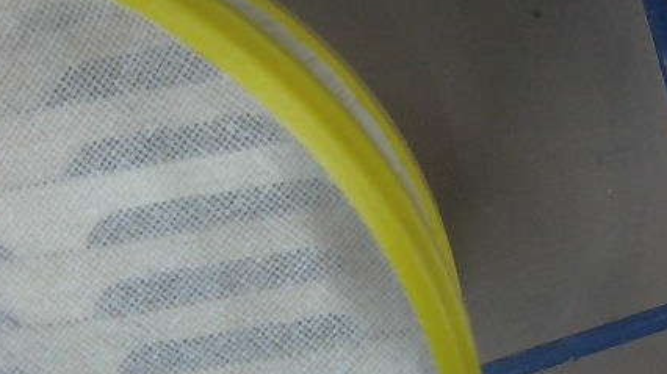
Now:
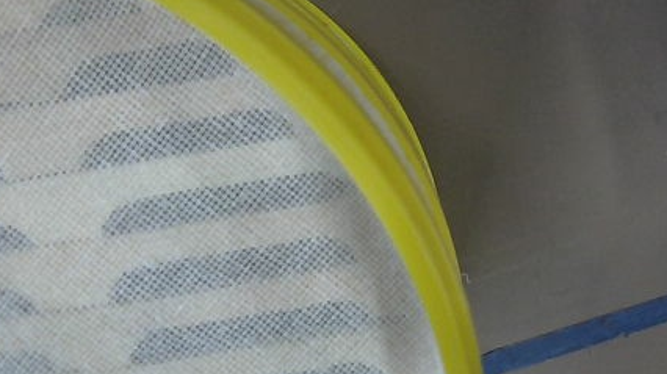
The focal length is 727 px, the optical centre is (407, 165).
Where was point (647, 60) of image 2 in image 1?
[589, 107]
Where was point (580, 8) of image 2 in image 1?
[527, 60]
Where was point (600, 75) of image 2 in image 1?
[547, 121]
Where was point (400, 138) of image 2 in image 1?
moved
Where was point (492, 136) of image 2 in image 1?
[450, 176]
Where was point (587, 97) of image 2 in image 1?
[536, 140]
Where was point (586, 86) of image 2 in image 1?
[534, 130]
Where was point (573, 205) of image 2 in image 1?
[525, 239]
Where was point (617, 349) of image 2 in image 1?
[568, 373]
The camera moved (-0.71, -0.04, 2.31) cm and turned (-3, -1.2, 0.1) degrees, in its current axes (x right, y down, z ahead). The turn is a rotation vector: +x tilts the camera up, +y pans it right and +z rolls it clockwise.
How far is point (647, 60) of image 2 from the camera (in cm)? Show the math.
Match in image 1: (589, 107)
Lens distortion: small
With the camera's turn undone = (589, 107) rotated by (3, 1.2, -0.1) degrees = (606, 68)
Disparity in x = 606 - 647 = -41 px
Pixels from centre = 606 - 407 = 199 px
Depth = (focal length × move right - pixels from centre × move ahead) / disparity = (727 × (-0.71) - 199 × 2.31) / (-41) = (-516.17 - 459.69) / (-41) = -975.86 / (-41) = 23.8 cm
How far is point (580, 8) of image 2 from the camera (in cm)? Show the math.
Match in image 1: (527, 60)
Lens distortion: small
With the camera's turn undone = (527, 60) rotated by (3, 1.2, -0.1) degrees = (544, 20)
Disparity in x = 544 - 580 = -36 px
Pixels from centre = 544 - 407 = 137 px
Depth = (focal length × move right - pixels from centre × move ahead) / disparity = (727 × (-0.71) - 137 × 2.31) / (-36) = (-516.17 - 316.47) / (-36) = -832.64 / (-36) = 23.1 cm
